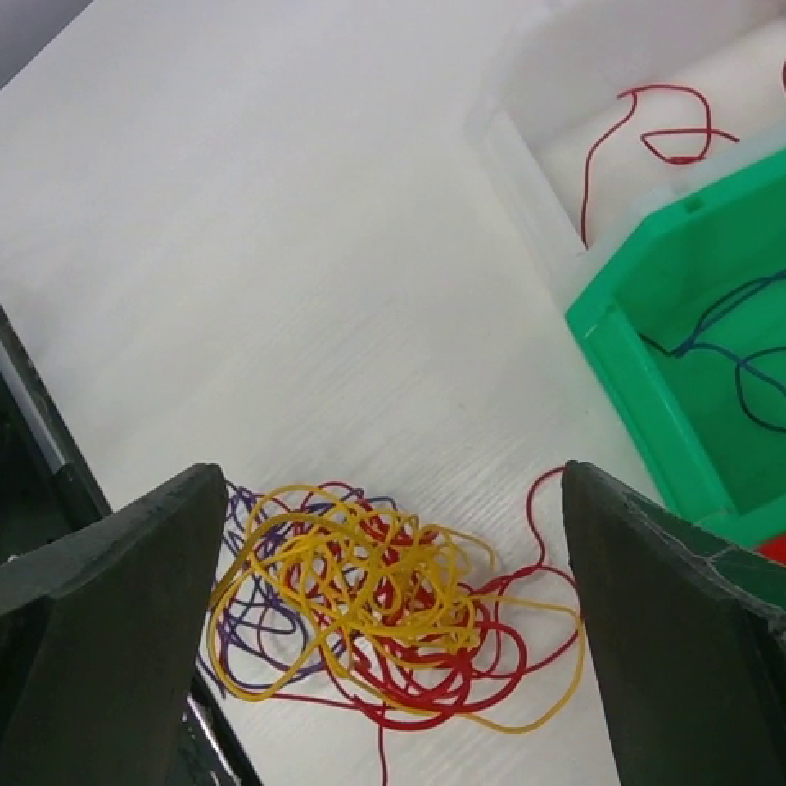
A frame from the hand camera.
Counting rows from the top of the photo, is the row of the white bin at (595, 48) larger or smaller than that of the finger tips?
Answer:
smaller
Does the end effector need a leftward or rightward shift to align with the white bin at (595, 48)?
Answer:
right
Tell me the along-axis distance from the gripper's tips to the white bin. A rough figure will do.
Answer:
around 257 mm
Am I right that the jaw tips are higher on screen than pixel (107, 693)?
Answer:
yes
